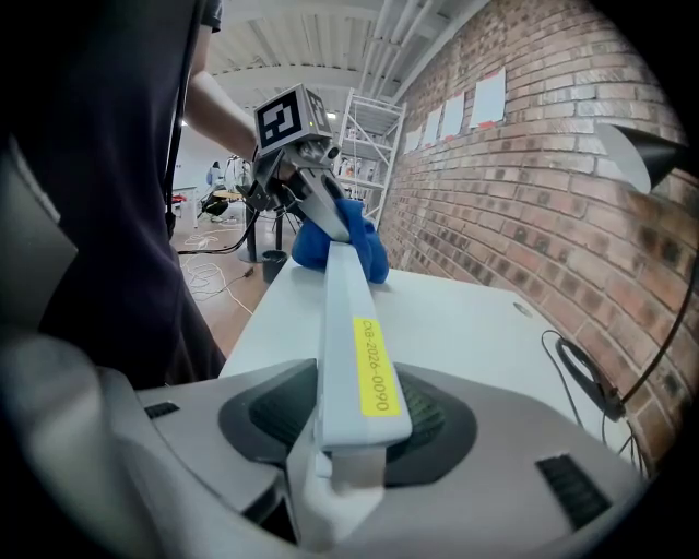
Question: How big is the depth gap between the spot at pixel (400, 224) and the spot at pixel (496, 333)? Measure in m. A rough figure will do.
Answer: 1.10 m

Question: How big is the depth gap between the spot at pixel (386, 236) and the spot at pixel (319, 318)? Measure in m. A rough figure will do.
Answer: 1.45 m

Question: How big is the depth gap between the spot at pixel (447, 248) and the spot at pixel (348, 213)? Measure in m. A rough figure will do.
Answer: 0.52 m

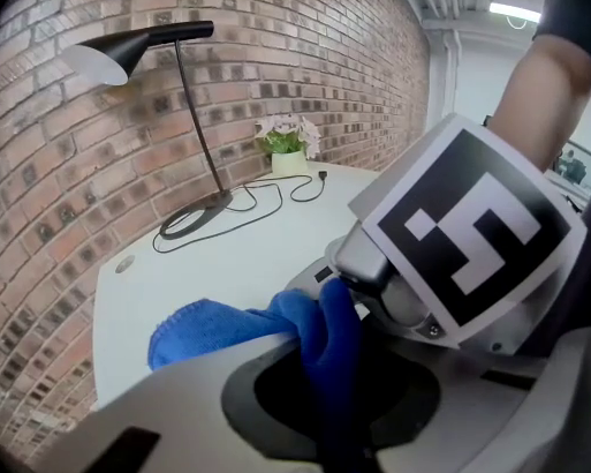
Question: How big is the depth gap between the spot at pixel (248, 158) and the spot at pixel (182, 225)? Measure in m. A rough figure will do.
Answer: 0.16 m

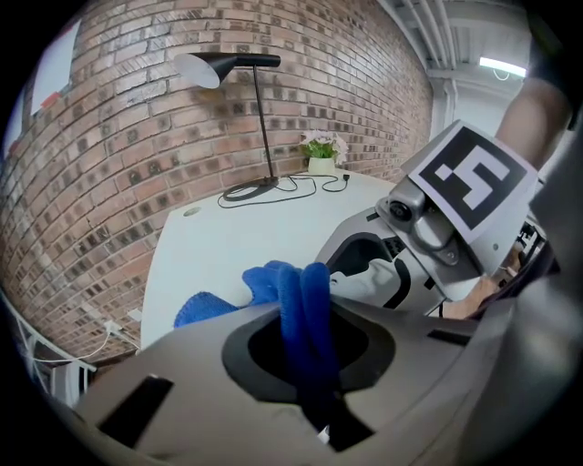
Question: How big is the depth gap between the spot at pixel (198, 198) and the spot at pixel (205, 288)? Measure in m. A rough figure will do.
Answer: 0.26 m

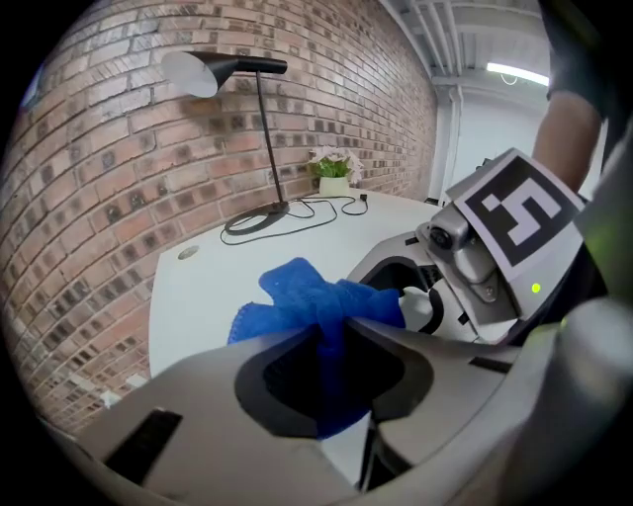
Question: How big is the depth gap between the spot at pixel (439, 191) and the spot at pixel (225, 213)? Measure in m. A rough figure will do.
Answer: 2.32 m

